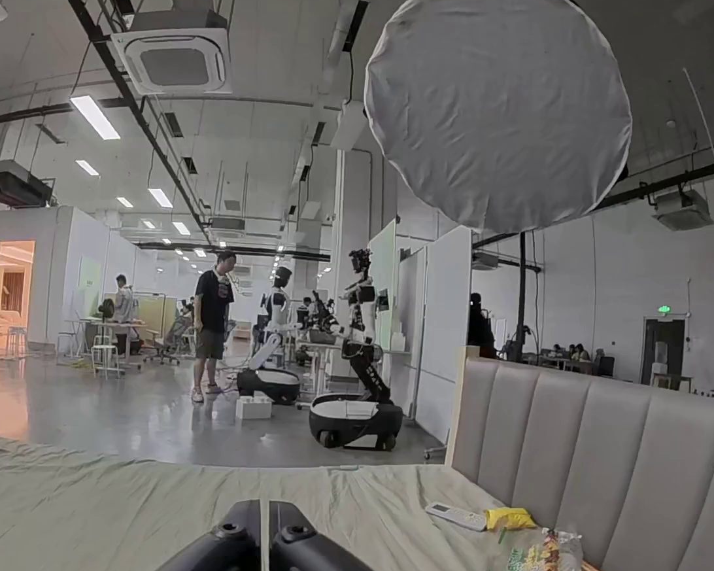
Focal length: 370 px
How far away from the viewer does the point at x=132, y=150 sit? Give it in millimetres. 6070 millimetres
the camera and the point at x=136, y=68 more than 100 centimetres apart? yes
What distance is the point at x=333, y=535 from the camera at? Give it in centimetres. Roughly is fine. 61 centimetres
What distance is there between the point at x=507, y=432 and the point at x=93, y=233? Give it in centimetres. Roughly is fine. 781 centimetres
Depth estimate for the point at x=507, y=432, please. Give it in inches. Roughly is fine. 34 inches
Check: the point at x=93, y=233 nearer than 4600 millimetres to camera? no
